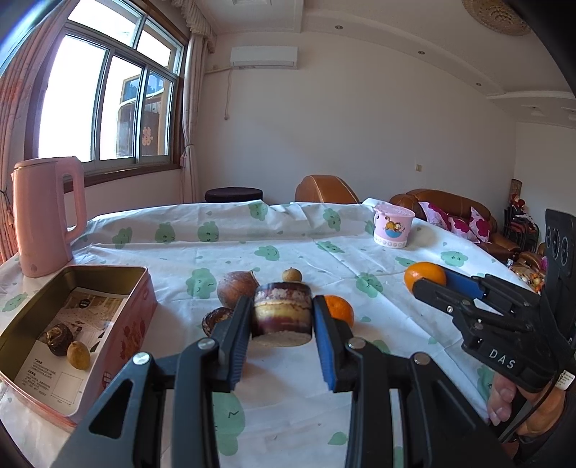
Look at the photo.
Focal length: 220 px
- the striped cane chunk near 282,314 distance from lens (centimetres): 10.1
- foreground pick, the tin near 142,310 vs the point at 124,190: tin near 142,310
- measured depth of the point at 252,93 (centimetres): 213.6
